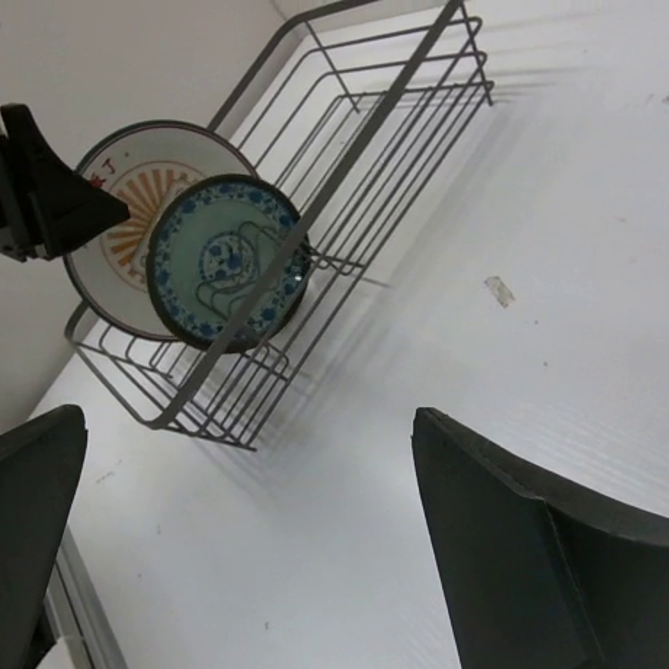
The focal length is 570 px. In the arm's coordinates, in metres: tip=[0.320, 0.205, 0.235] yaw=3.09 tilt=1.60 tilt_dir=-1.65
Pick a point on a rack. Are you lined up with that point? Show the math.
Rack: pixel (373, 131)
Where the gripper would land if lowered vertically: (539, 621)
Error right in the picture ≈ 0.017 m (as if seen from straight overhead; perspective puts the point's pixel left of the landing spot)
Error up in the picture ≈ 0.288 m
Picture right, in the arm's axes = (cos(yaw), sin(yaw)) = (cos(3.09), sin(3.09)) = (-0.999, 0.052)
Picture up, in the arm's axes = (-sin(yaw), cos(yaw)) = (-0.052, -0.999)
Move = error right × picture right + error up × picture up = 0.017 × (-0.999, 0.052) + 0.288 × (-0.052, -0.999) = (-0.032, -0.287) m
Goal = tip + move = (0.320, 0.205) + (-0.032, -0.287) = (0.288, -0.082) m
Distance to move = √((-0.032)² + (-0.287)²) = 0.289 m
Lined up (within 0.02 m)? 0.289 ≥ 0.02, so no
